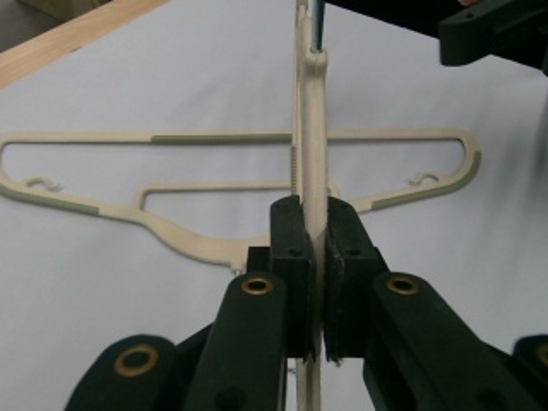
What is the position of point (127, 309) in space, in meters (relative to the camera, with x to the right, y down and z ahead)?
(-0.091, 0.064, 0.229)

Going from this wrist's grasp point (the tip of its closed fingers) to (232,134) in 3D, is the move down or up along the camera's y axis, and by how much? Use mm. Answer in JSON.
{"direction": "up", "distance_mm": 68}

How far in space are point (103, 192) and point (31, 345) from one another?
11.6cm

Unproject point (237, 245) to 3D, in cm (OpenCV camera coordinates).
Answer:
(-2.5, 2.8, 25.7)

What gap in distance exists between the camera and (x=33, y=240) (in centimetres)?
25.5

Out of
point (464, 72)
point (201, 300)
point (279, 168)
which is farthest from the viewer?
point (464, 72)

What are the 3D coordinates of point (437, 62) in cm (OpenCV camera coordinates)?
(18.0, -15.8, 40.9)

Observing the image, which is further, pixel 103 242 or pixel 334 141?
pixel 334 141

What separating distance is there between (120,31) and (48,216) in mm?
259

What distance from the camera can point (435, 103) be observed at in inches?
14.36

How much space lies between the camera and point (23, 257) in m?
0.247

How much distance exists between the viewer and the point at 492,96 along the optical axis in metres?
0.375

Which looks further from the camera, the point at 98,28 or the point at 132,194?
the point at 98,28

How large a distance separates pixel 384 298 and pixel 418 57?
0.417 m

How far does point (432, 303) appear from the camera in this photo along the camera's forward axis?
6.5cm

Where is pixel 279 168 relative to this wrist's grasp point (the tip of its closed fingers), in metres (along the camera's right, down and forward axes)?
(-0.004, -0.038, 0.192)

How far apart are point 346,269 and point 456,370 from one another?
0.094 ft

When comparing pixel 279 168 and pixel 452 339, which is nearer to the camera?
pixel 452 339

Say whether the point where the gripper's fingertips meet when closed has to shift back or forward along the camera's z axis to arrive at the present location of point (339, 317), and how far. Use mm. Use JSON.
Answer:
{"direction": "back", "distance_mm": 36}

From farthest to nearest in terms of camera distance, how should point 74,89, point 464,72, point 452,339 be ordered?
point 464,72, point 74,89, point 452,339

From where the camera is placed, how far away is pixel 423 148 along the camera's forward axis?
326 millimetres

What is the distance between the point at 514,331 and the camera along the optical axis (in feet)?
0.754

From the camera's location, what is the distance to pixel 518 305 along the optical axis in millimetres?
240

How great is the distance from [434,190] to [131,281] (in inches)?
9.19

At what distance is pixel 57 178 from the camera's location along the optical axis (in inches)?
11.41

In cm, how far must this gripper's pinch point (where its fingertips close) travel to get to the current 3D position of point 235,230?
15.9

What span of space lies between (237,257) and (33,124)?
230 millimetres
